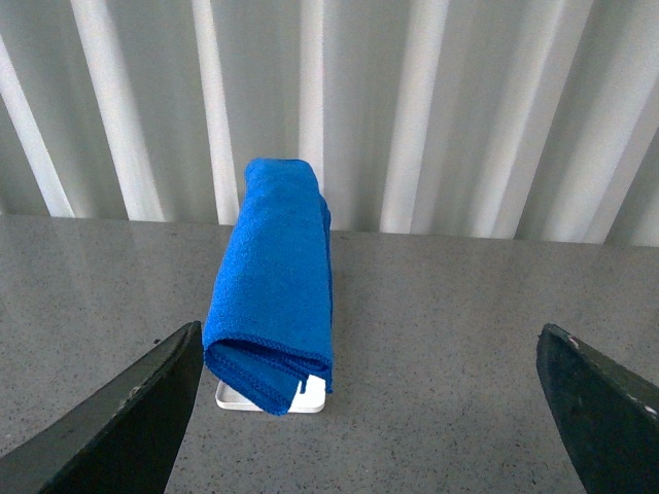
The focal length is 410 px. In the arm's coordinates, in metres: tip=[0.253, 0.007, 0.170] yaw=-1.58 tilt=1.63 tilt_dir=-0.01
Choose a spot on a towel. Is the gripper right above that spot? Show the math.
Towel: at (273, 279)
Spot straight below the gripper: below the picture
Gap right in the picture ≈ -0.050 m
Gap up in the picture ≈ 0.199 m
Picture right, in the arm's axes = (cos(yaw), sin(yaw)) = (cos(-1.58), sin(-1.58)) = (-0.009, -1.000)
Picture up, in the arm's axes = (-sin(yaw), cos(yaw)) = (1.000, -0.009)
Move = gap right × picture right + gap up × picture up = -0.050 × (-0.009, -1.000) + 0.199 × (1.000, -0.009) = (0.199, 0.048) m
New position = tip + move = (0.253, 0.007) + (0.199, 0.048) = (0.452, 0.055) m
Distance to move = √(0.199² + 0.048²) = 0.205 m
Lined up (within 0.02 m)? 0.205 ≥ 0.02, so no
